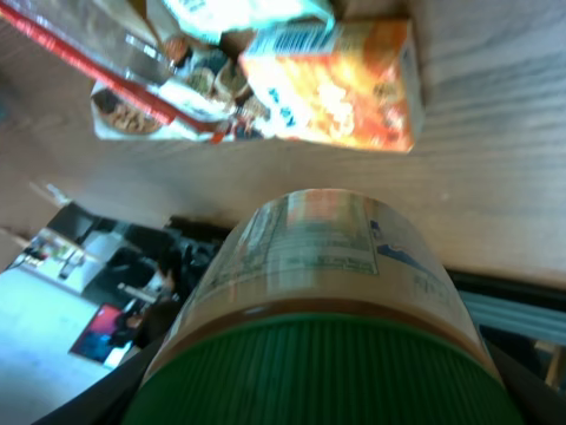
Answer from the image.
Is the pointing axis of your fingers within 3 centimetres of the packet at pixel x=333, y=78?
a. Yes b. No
b
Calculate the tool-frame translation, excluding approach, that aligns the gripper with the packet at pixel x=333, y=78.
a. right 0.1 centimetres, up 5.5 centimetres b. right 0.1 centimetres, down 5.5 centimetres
a
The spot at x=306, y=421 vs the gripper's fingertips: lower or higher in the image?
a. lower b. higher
a
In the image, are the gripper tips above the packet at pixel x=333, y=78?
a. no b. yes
a
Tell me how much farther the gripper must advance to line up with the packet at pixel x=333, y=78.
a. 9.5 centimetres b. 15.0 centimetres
a
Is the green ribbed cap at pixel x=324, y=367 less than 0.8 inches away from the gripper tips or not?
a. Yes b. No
b
